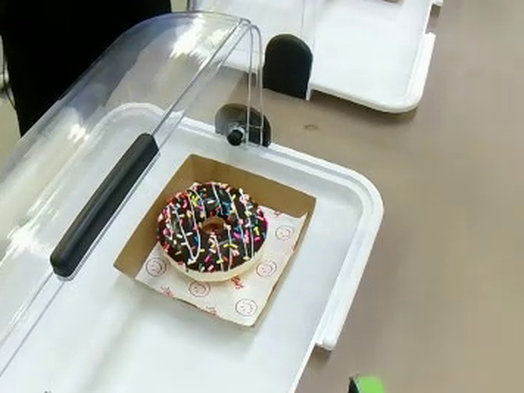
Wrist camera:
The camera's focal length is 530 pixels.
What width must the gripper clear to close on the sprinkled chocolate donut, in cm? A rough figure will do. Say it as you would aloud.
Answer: nine centimetres
